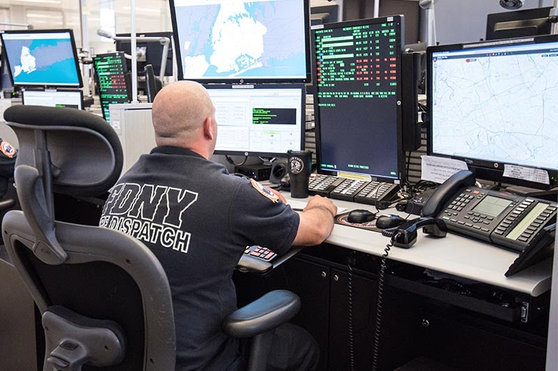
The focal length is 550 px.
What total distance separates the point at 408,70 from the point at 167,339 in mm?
1170

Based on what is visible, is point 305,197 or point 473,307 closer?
point 473,307

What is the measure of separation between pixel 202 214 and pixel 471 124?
0.85 meters

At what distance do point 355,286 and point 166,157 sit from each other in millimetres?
748

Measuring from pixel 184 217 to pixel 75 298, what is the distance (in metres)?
0.27

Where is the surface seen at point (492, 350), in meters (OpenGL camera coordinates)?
(0.58, -0.45, -1.50)

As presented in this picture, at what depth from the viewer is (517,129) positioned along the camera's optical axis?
146cm

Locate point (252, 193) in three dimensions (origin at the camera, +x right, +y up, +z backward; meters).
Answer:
(-0.06, -0.02, -1.23)

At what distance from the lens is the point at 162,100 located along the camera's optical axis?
1.34m

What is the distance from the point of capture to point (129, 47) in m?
3.93

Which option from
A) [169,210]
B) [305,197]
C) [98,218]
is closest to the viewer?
[169,210]

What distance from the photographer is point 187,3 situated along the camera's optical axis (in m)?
2.21

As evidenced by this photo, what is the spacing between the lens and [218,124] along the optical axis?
2.21 meters

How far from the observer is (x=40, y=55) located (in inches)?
127

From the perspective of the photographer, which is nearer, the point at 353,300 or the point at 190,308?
the point at 190,308

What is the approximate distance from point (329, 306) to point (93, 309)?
881mm

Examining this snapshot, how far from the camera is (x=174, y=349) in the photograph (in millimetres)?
1049

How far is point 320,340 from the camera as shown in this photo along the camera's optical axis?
1846 millimetres

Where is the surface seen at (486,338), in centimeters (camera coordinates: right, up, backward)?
(57, -42, -151)

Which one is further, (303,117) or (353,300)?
(303,117)

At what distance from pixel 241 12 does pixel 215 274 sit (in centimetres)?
124

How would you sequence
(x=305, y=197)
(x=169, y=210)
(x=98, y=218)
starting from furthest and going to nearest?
1. (x=98, y=218)
2. (x=305, y=197)
3. (x=169, y=210)

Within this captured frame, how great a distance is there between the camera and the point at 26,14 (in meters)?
9.11
